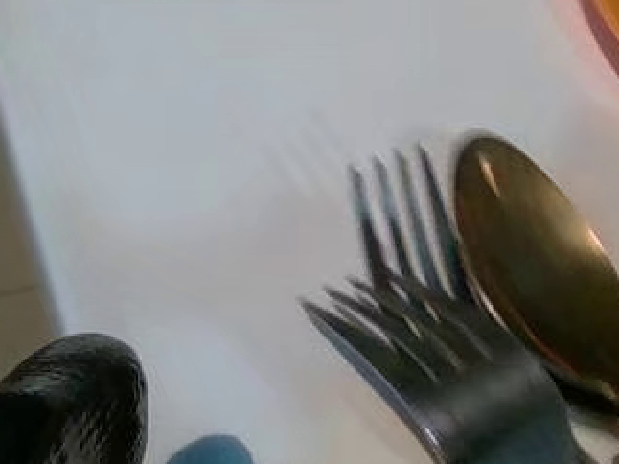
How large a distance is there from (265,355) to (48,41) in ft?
0.338

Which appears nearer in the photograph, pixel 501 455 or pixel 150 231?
pixel 501 455

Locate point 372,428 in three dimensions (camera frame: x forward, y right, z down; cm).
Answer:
(14.0, 1.2, 3.6)

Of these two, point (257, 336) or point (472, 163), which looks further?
point (472, 163)

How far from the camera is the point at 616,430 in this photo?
14.4cm

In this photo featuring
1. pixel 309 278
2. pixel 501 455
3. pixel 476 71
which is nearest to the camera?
pixel 501 455

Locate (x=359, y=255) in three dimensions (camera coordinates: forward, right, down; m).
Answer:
(0.168, 0.011, 0.005)

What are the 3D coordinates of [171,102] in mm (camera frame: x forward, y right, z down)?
(191, -33, -31)

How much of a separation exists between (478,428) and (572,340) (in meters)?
0.034

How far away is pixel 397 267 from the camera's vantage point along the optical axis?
6.55 inches

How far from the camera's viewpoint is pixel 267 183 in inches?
7.04

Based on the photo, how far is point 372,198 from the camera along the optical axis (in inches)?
7.14

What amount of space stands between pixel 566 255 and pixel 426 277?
0.031 m

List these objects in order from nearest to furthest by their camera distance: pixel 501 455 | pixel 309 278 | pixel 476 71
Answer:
pixel 501 455
pixel 309 278
pixel 476 71

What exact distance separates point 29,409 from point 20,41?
0.143 m

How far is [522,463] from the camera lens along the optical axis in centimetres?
12.9

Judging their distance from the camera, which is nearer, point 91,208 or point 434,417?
point 434,417

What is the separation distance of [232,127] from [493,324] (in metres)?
0.080

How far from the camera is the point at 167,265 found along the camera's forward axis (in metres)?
0.157

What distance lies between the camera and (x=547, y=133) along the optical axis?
0.694 feet

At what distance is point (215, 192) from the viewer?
17.4 cm

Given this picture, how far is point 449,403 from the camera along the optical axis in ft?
0.440

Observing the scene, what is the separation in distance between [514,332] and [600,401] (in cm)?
2.1
